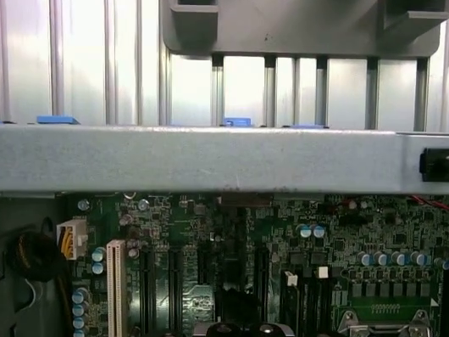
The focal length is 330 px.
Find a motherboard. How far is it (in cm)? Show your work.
Location: (354, 266)
Edge pixels: (73, 275), (442, 282)
Size in the image = √((442 − 73)² + (282 − 275)²) = 369 px
Real size ≈ 27.3 cm
Depth = focal length × real size / size in the image = 330 × 27.3 / 369 = 24.4 cm
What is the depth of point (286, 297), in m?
0.24
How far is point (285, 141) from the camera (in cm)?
8.6
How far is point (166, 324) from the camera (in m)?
0.24
